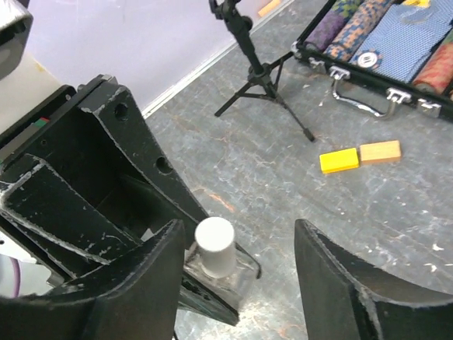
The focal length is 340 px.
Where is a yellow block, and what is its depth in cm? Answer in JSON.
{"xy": [337, 161], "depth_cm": 47.4}
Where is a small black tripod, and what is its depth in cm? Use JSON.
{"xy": [238, 23], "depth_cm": 42.3}
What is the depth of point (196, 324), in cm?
47.2
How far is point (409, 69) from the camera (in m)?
0.47
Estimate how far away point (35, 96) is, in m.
0.14
